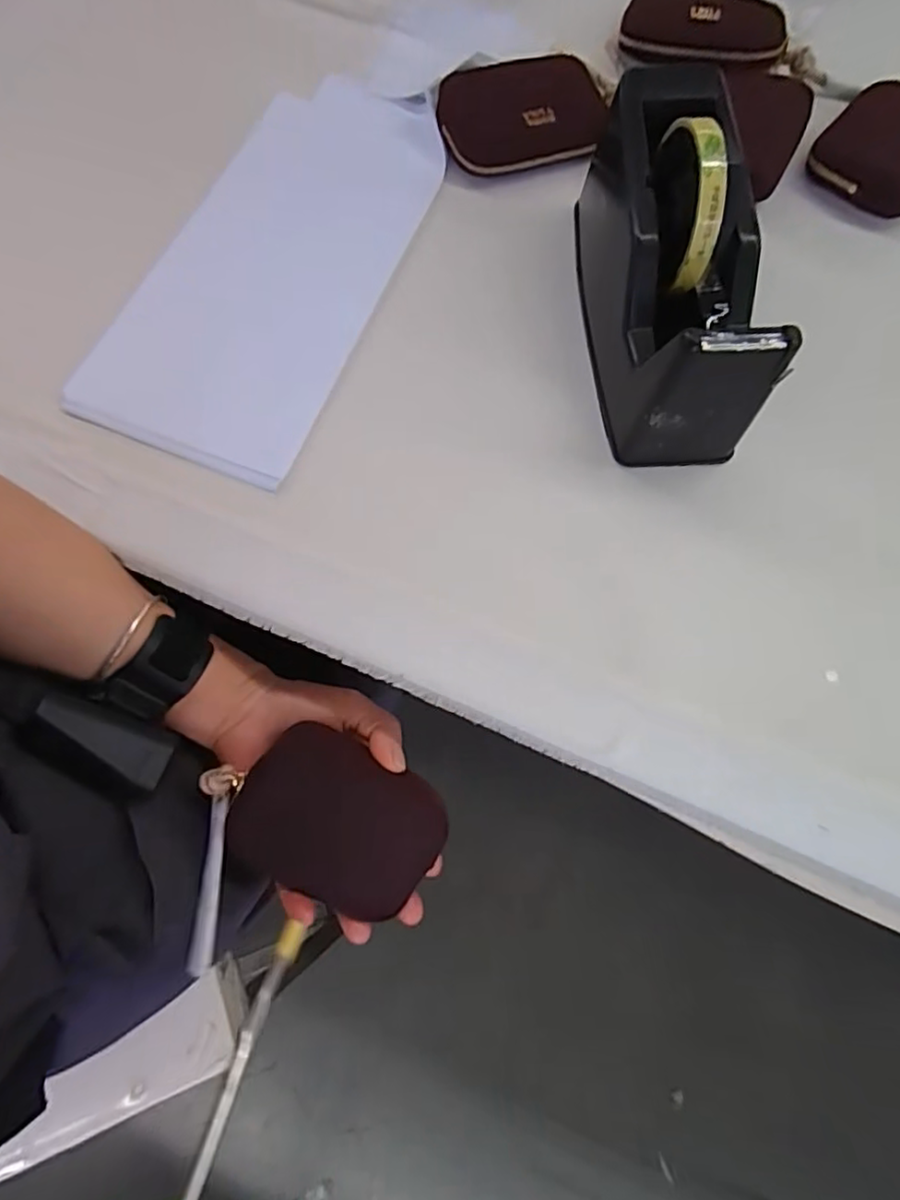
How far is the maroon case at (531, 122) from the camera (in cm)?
43.8
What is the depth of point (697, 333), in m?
0.306
